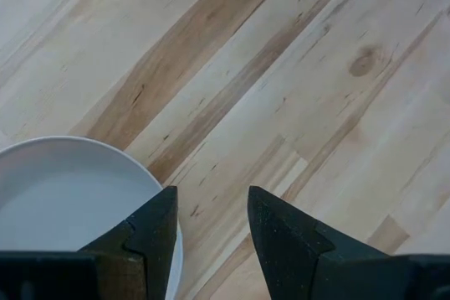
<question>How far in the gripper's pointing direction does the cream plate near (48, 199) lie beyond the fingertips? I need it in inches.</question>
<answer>About 4.0 in along the axis.</answer>
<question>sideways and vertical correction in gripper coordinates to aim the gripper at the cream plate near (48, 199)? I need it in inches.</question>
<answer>Shift 5.2 in to the left and 2.4 in down.</answer>
